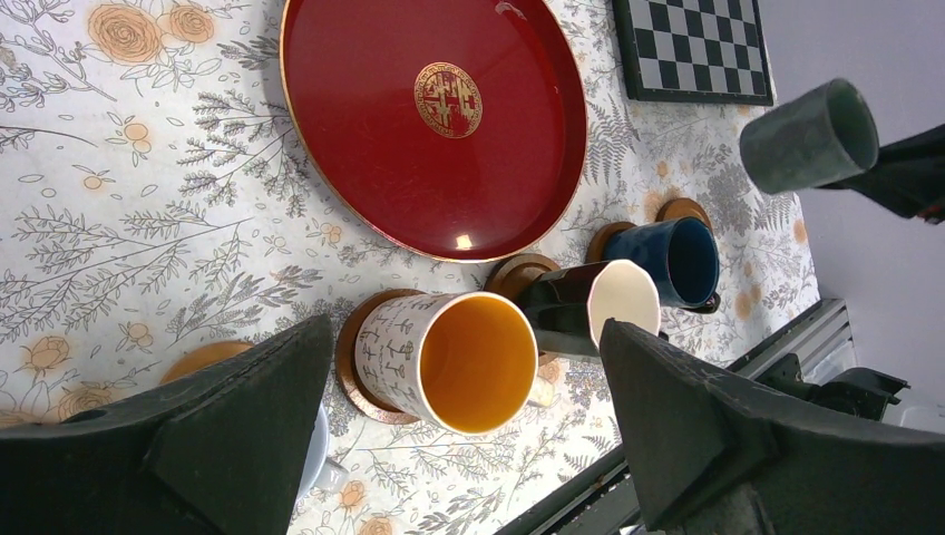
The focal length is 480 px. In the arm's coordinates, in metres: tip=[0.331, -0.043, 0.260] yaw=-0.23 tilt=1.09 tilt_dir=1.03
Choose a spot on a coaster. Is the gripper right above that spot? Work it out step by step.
Coaster: pixel (372, 411)
Going straight down, the gripper lands at: (300, 333)
Gap right in the picture ≈ 0.056 m
Gap up in the picture ≈ -0.061 m
Picture right, in the arm's axes = (cos(yaw), sin(yaw)) = (cos(-0.23), sin(-0.23)) = (0.974, -0.228)
Picture up, in the arm's axes = (-sin(yaw), cos(yaw)) = (0.228, 0.974)
Move = gap right · picture right + gap up · picture up = 0.056 · (0.974, -0.228) + (-0.061) · (0.228, 0.974) = (0.041, -0.072) m
Goal = tip + move = (0.331, -0.043) + (0.041, -0.072) = (0.372, -0.115) m
Length of the move = √(0.041² + (-0.072)²) = 0.083 m
Lined up (within 0.02 m)? 0.083 ≥ 0.02, so no
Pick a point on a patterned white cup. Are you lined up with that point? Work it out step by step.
Patterned white cup: pixel (444, 346)
Going straight down, the gripper lands at: (300, 333)
Gap right in the picture ≈ 0.105 m
Gap up in the picture ≈ -0.009 m
Picture right, in the arm's axes = (cos(yaw), sin(yaw)) = (cos(-0.23), sin(-0.23)) = (0.974, -0.228)
Picture up, in the arm's axes = (-sin(yaw), cos(yaw)) = (0.228, 0.974)
Move = gap right · picture right + gap up · picture up = 0.105 · (0.974, -0.228) + (-0.009) · (0.228, 0.974) = (0.100, -0.033) m
Goal = tip + move = (0.331, -0.043) + (0.100, -0.033) = (0.431, -0.076) m
Length of the move = √(0.100² + (-0.033)²) = 0.105 m
Lined up (within 0.02 m)? 0.105 ≥ 0.02, so no
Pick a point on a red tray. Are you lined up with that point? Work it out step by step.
Red tray: pixel (435, 91)
Going straight down, the gripper lands at: (300, 333)
Gap right in the picture ≈ 0.102 m
Gap up in the picture ≈ 0.216 m
Picture right, in the arm's axes = (cos(yaw), sin(yaw)) = (cos(-0.23), sin(-0.23)) = (0.974, -0.228)
Picture up, in the arm's axes = (-sin(yaw), cos(yaw)) = (0.228, 0.974)
Move = gap right · picture right + gap up · picture up = 0.102 · (0.974, -0.228) + 0.216 · (0.228, 0.974) = (0.149, 0.187) m
Goal = tip + move = (0.331, -0.043) + (0.149, 0.187) = (0.480, 0.144) m
Length of the move = √(0.149² + 0.187²) = 0.239 m
Lined up (within 0.02 m)? 0.239 ≥ 0.02, so no
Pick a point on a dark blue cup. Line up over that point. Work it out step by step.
Dark blue cup: pixel (648, 242)
Going straight down, the gripper lands at: (300, 333)
Gap right in the picture ≈ 0.310 m
Gap up in the picture ≈ 0.091 m
Picture right, in the arm's axes = (cos(yaw), sin(yaw)) = (cos(-0.23), sin(-0.23)) = (0.974, -0.228)
Picture up, in the arm's axes = (-sin(yaw), cos(yaw)) = (0.228, 0.974)
Move = gap right · picture right + gap up · picture up = 0.310 · (0.974, -0.228) + 0.091 · (0.228, 0.974) = (0.323, 0.018) m
Goal = tip + move = (0.331, -0.043) + (0.323, 0.018) = (0.654, -0.025) m
Length of the move = √(0.323² + 0.018²) = 0.324 m
Lined up already (within 0.02 m)? 0.324 ≥ 0.02, so no
